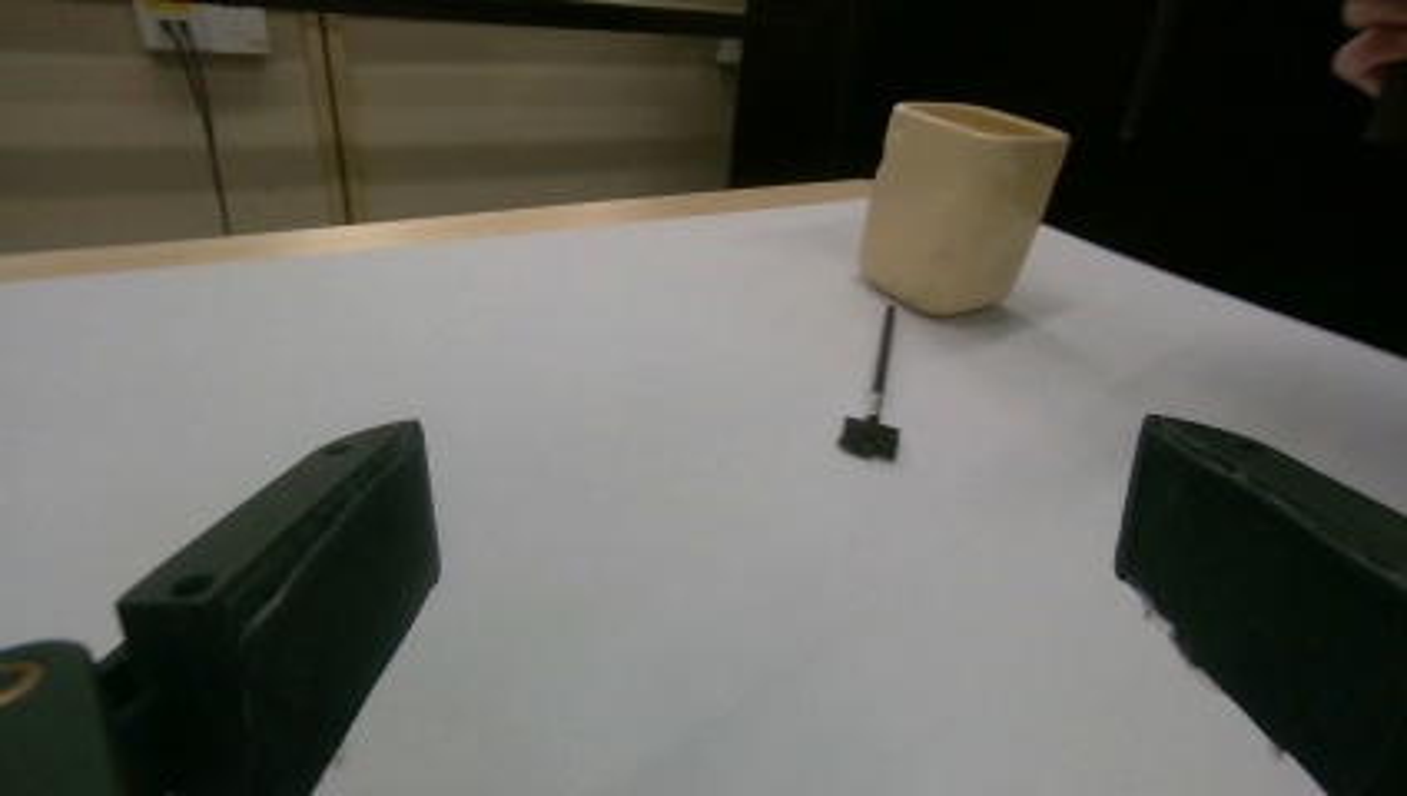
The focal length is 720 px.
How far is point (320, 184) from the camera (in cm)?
137.1
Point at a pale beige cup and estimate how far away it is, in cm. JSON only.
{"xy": [970, 170], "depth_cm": 38.7}
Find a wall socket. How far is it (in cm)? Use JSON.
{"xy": [240, 38], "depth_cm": 117.2}
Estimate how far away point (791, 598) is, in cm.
23.5
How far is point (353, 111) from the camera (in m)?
1.351
